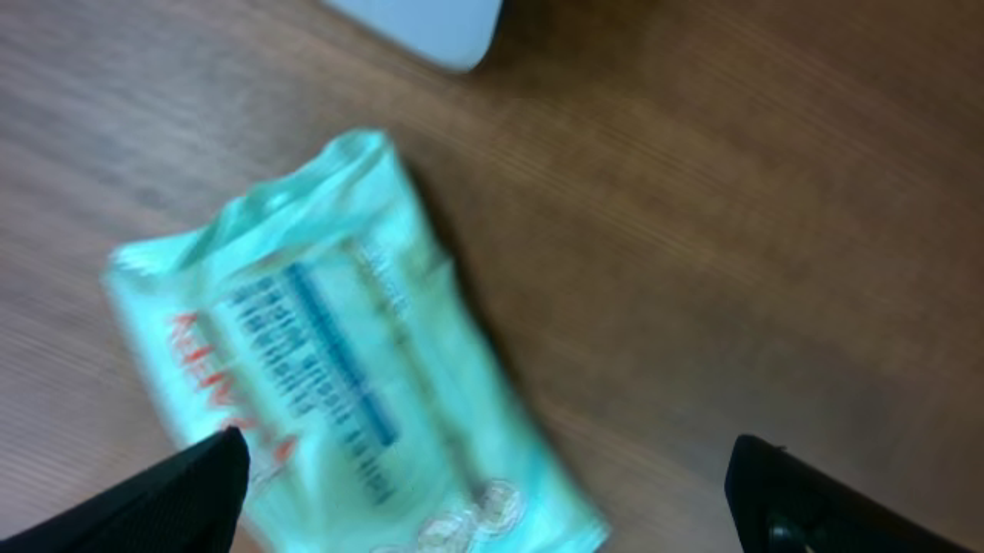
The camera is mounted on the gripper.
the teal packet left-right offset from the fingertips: left: 4.4 cm
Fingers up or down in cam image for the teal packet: up
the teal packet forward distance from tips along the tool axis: 3.0 cm
